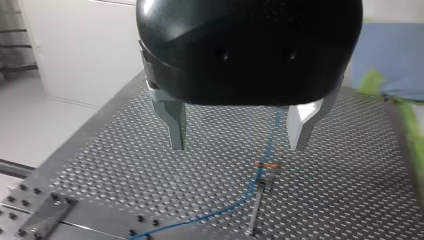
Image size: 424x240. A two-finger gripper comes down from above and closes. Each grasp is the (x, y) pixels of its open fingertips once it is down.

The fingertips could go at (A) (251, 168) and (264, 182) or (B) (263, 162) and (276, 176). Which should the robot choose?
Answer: B

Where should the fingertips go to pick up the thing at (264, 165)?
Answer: [[258, 163], [273, 176]]

